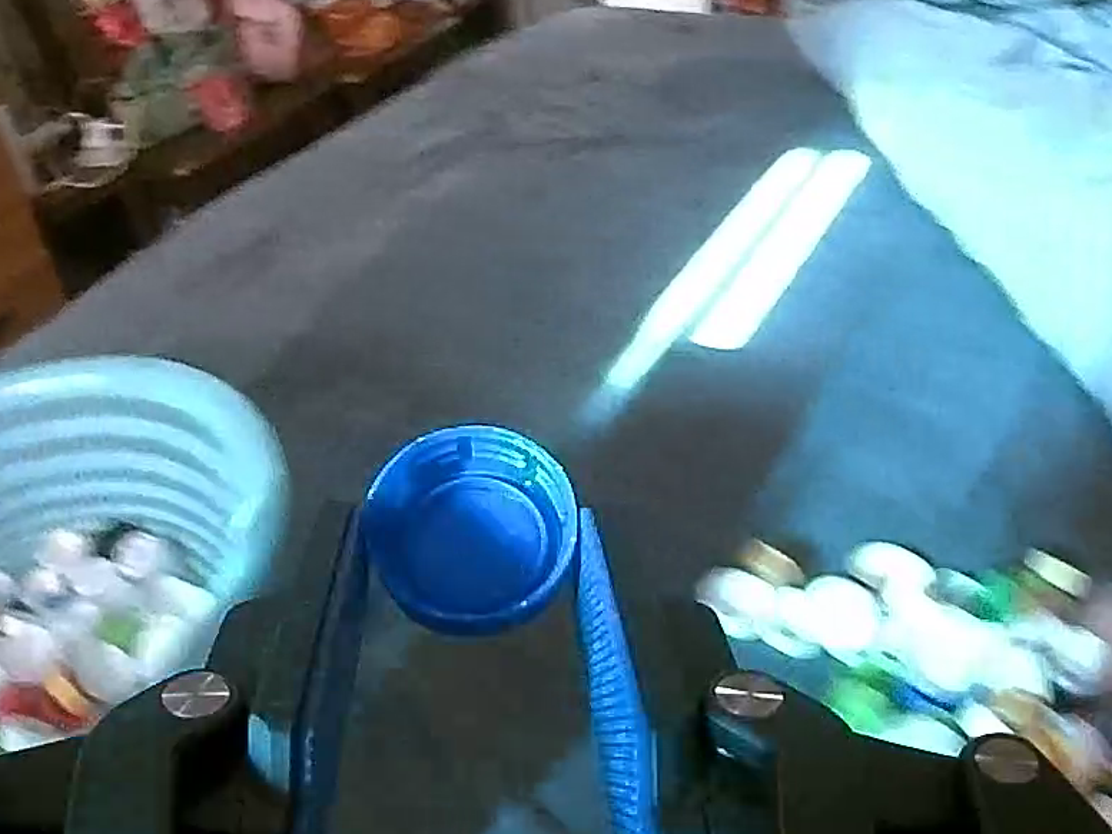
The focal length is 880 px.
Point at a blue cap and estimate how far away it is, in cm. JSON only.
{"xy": [472, 518], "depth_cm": 12.1}
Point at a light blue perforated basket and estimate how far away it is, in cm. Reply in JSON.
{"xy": [163, 448], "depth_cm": 48.8}
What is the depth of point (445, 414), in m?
0.583
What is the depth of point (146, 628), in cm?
41.4
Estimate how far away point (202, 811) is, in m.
0.067
